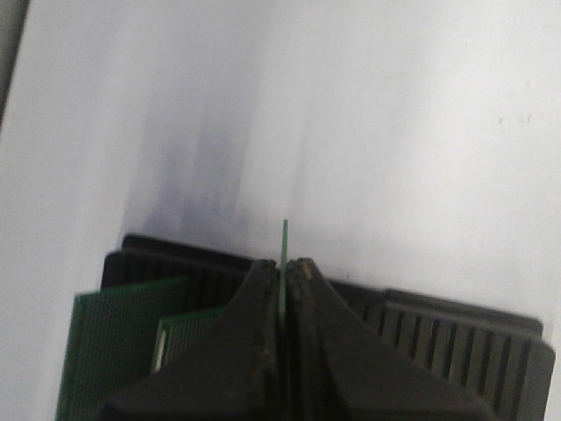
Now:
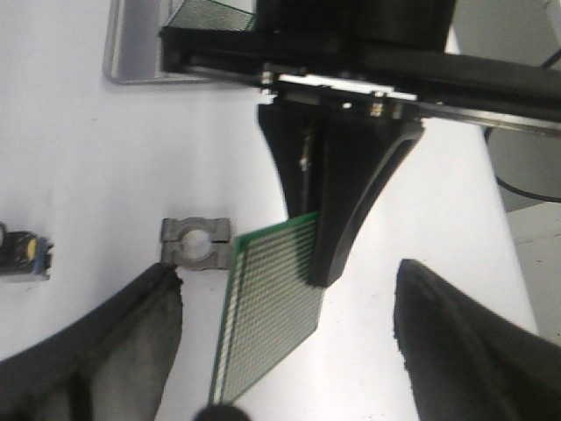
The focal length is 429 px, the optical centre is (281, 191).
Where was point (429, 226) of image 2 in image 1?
out of view
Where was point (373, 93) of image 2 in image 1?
out of view
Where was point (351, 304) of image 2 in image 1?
[543, 15]
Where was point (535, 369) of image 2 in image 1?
on the gripper
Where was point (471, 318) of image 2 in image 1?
on the gripper
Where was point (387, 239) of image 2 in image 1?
out of view
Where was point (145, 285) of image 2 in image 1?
on the gripper
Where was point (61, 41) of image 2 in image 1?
out of view
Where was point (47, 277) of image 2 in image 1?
out of view
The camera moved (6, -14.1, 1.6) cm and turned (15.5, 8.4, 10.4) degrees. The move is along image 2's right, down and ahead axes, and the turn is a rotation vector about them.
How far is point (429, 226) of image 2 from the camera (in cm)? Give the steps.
Match in image 1: out of view, so can't triangulate
Depth by eye ≈ 33.7 cm
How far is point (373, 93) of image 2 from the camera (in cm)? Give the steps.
Match in image 1: out of view, so can't triangulate
Depth by eye ≈ 13.8 cm
